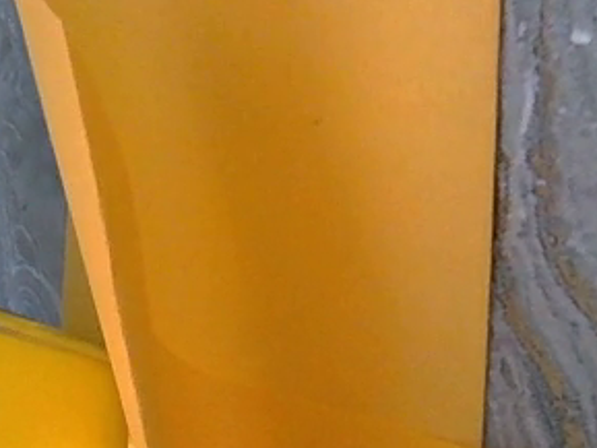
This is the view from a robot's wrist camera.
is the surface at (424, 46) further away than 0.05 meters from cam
Yes
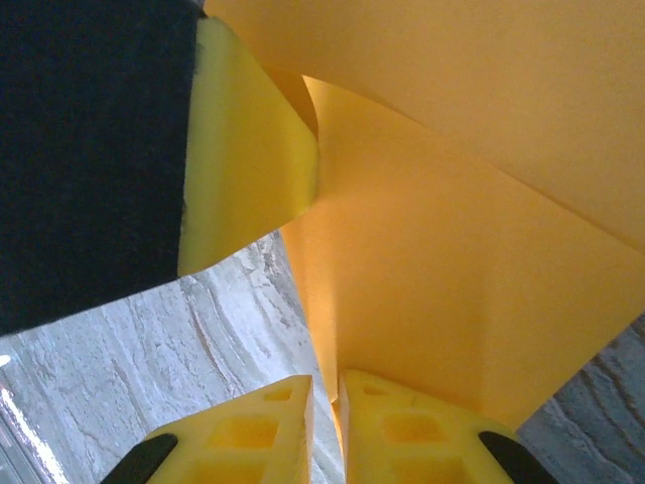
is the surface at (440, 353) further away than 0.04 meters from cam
Yes
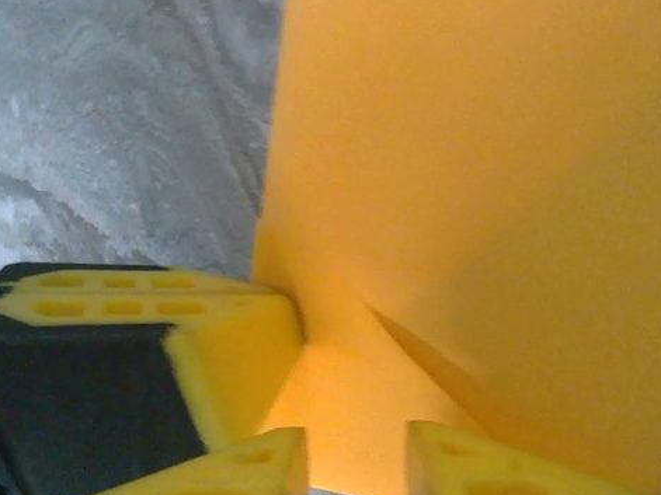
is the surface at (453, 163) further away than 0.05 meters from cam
Yes
